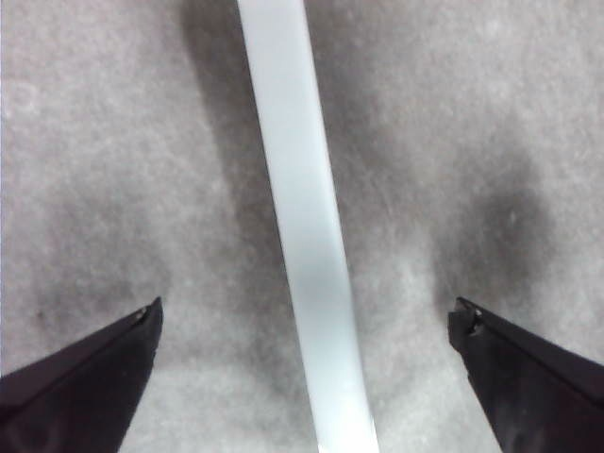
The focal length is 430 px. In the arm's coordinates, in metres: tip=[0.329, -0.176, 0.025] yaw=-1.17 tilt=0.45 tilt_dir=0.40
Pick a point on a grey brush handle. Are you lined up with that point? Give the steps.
Grey brush handle: at (307, 246)
Spot straight below the gripper: (309, 313)
Offset right in the image ≈ -0.001 m
Offset up in the image ≈ 0.020 m
Image right, in the arm's axes = (cos(yaw), sin(yaw)) = (cos(-1.17), sin(-1.17)) = (0.390, -0.921)
Image up, in the arm's axes = (-sin(yaw), cos(yaw)) = (0.921, 0.390)
Move = offset right · image right + offset up · image up = -0.001 · (0.390, -0.921) + 0.020 · (0.921, 0.390) = (0.018, 0.009) m
Goal = tip + move = (0.329, -0.176) + (0.018, 0.009) = (0.347, -0.167) m
Length of the move = √(0.018² + 0.009²) = 0.02012 m
Lined up (within 0.02 m)? 0.02012 ≥ 0.02, so no
